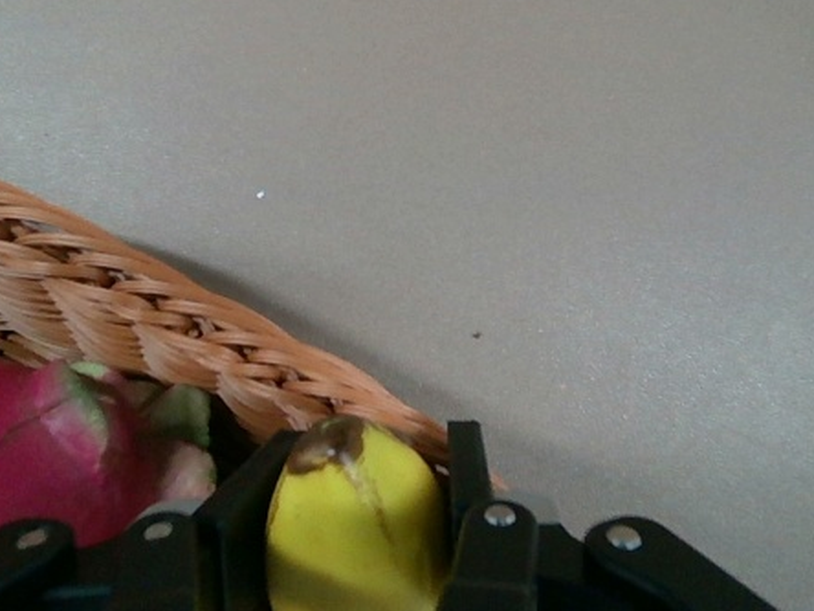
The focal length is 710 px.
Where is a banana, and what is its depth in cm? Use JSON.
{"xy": [360, 566], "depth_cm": 11.7}
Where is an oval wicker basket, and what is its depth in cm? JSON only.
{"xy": [37, 287], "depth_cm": 17.4}
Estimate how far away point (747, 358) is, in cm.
22.7
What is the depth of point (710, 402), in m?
0.23
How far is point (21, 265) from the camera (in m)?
0.17
